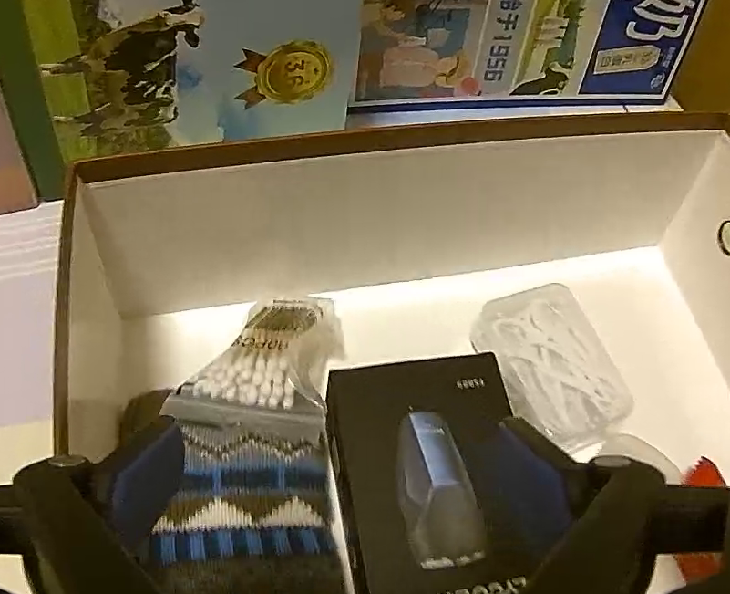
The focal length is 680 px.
Find the real distance, not the image one, between point (655, 346) and point (614, 344). Answer in mm. Number only.
28

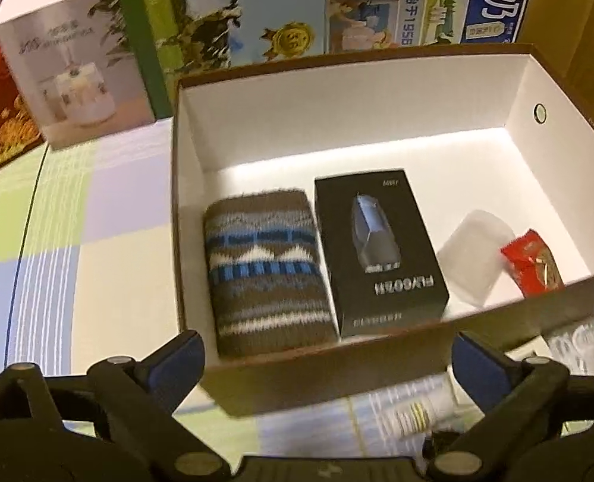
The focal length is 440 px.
Find the real distance, not the image one, between point (295, 178) and point (419, 257). Answer in mm. Number only.
158

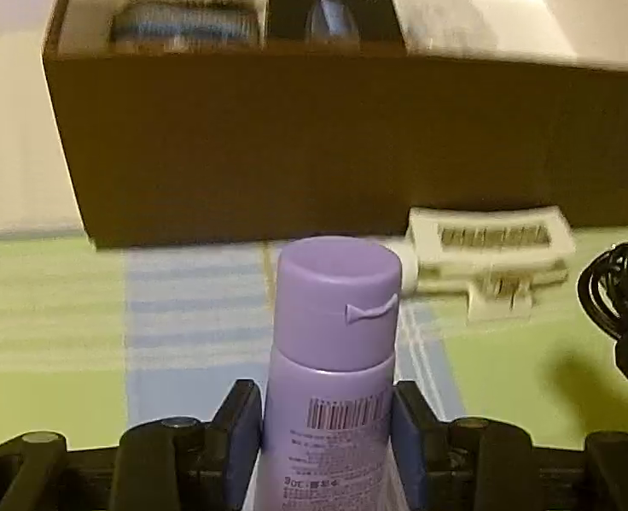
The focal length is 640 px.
Find the real distance, not the image one, between point (366, 487) and point (143, 149). Answer in mm. Number only.
168

